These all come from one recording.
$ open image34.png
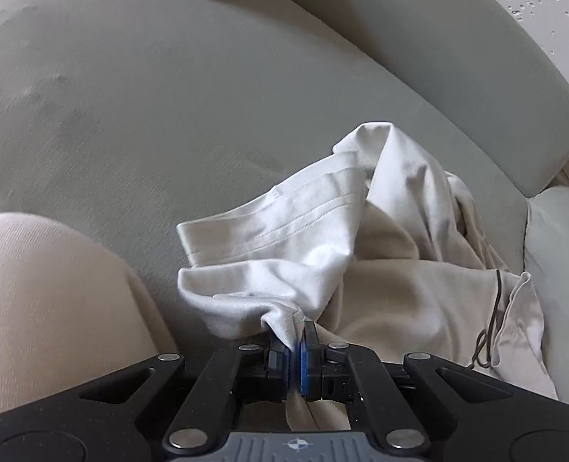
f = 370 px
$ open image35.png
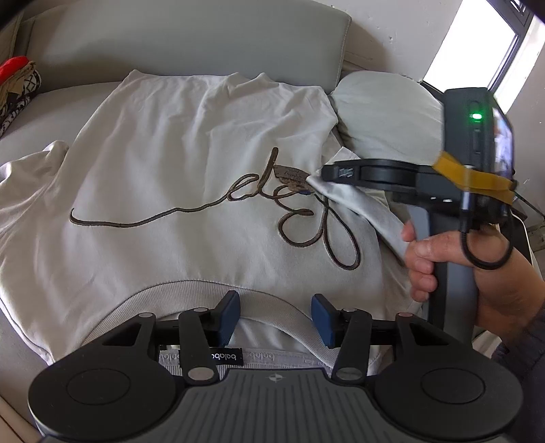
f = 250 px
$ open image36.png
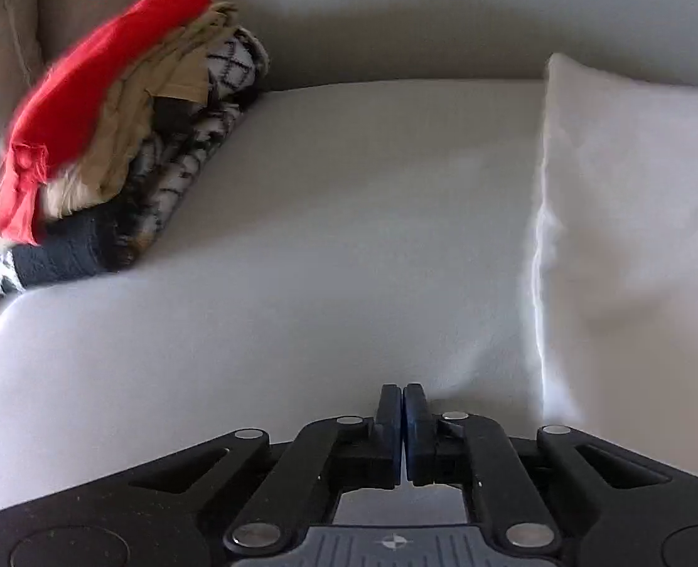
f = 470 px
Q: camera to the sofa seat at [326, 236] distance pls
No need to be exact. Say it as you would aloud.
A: two hundred thirty millimetres
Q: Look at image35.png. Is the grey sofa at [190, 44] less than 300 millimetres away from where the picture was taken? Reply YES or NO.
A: NO
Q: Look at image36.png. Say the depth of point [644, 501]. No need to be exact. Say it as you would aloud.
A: fifty-eight millimetres
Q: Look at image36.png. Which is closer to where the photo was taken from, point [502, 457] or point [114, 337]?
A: point [502, 457]
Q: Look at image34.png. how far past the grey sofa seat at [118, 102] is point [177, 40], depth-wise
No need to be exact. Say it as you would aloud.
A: eighty-eight millimetres
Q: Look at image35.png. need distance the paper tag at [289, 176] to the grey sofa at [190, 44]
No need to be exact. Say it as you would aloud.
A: four hundred twenty-eight millimetres
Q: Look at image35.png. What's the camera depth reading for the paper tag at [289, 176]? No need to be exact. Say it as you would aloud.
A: two hundred eighty-one millimetres
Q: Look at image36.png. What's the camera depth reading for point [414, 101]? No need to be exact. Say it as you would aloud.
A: three hundred twelve millimetres
